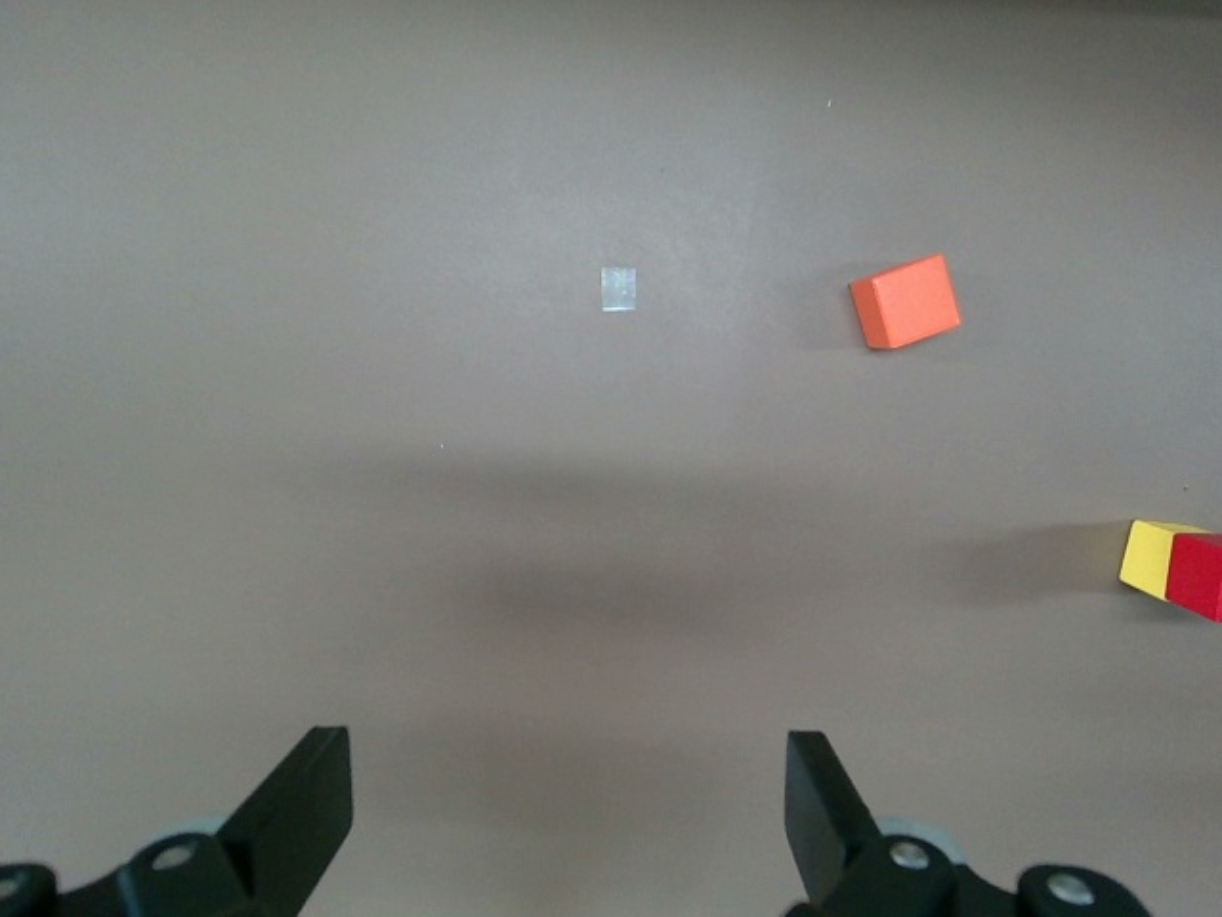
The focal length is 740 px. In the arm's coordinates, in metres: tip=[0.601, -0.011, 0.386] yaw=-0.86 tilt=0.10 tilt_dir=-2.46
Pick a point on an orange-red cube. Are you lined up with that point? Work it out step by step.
Orange-red cube: at (905, 304)
Going straight down, the gripper lands at: (604, 449)
Offset right in the picture: about 0.204 m
Offset up in the picture: about 0.100 m
Picture right, in the arm's axes = (cos(yaw), sin(yaw)) = (cos(-0.86), sin(-0.86)) = (0.652, -0.758)
Picture up, in the arm's axes = (-sin(yaw), cos(yaw)) = (0.758, 0.652)
Move = offset right * picture right + offset up * picture up = 0.204 * (0.652, -0.758) + 0.100 * (0.758, 0.652) = (0.209, -0.089) m
Goal = tip + move = (0.601, -0.011) + (0.209, -0.089) = (0.810, -0.100) m
Length of the move = sqrt(0.209^2 + (-0.089)^2) = 0.227 m
Lined up (within 0.02 m)? 0.227 >= 0.02, so no
